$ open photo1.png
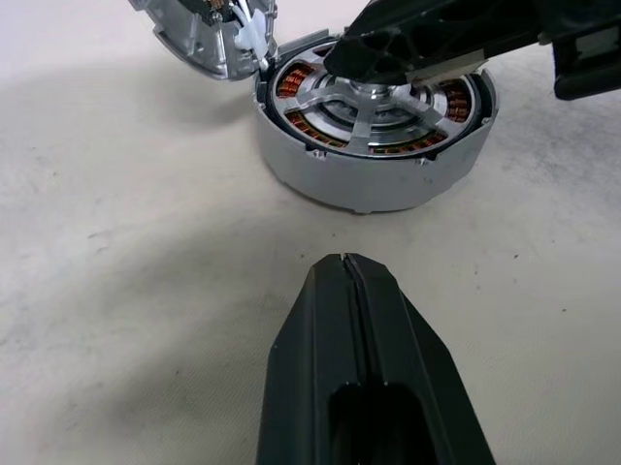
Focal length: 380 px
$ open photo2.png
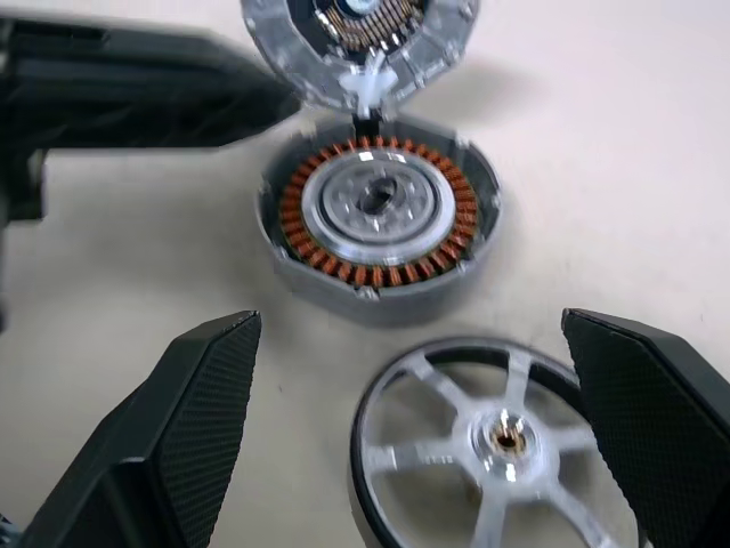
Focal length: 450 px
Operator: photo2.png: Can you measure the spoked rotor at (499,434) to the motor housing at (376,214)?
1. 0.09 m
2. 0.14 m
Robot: 1
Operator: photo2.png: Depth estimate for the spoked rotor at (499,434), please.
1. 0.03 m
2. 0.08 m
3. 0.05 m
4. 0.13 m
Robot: 4
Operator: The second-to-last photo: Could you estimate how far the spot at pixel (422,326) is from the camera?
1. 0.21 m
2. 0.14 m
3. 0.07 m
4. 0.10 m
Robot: 3
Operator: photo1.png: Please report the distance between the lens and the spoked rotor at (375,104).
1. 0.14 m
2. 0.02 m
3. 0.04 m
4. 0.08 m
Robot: 1
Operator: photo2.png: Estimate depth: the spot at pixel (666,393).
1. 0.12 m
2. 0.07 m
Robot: 2
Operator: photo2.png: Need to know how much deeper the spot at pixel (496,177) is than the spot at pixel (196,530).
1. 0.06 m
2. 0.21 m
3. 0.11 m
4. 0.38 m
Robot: 3
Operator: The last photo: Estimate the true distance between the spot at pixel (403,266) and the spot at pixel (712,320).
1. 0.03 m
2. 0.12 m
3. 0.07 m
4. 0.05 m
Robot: 2
